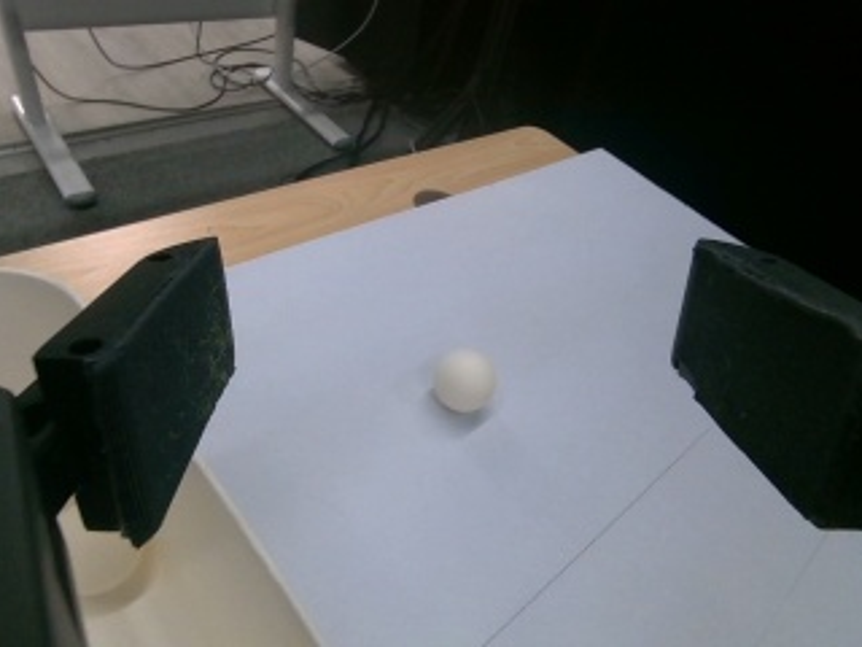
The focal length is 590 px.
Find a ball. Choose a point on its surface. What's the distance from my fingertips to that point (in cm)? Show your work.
Where the fingertips would meet: pixel (442, 298), depth: about 10.8 cm
Ball: pixel (467, 378), depth: about 36.1 cm
Forward = object depth - fingertip depth = 36.1 - 10.8 = 25.3 cm
Right of the fingertips: about 2.6 cm
Down from the fingertips: about 3.9 cm
Straight-line distance = sqrt(forward^2 + right^2 + down^2) = sqrt(25.3^2 + 2.6^2 + 3.9^2) = 25.7 cm
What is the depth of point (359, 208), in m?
0.556
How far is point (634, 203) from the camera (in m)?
0.634
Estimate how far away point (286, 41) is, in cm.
192.8
